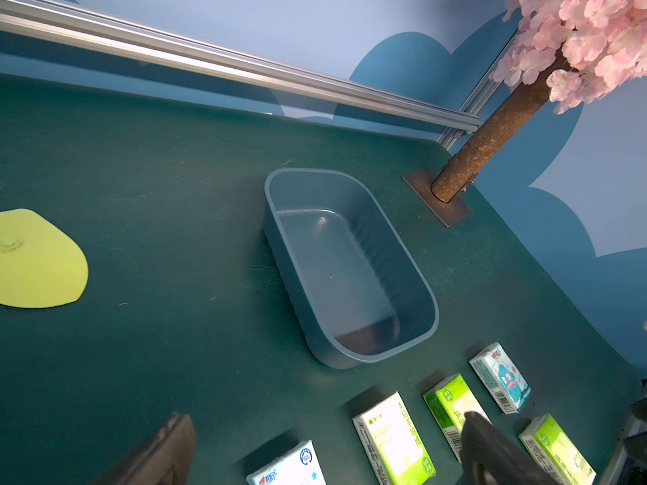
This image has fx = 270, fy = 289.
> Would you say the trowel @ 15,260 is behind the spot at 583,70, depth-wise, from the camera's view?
No
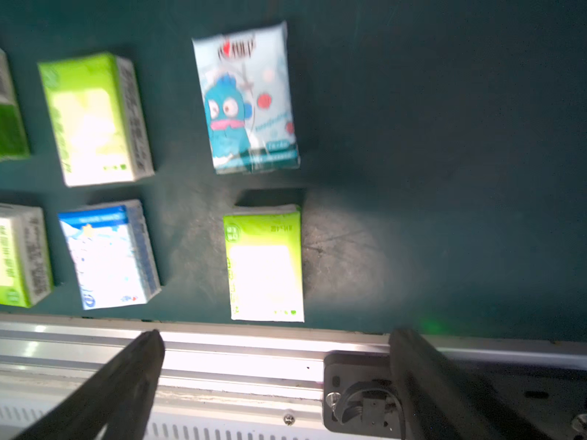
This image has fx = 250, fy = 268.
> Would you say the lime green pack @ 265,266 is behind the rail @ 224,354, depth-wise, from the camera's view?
No
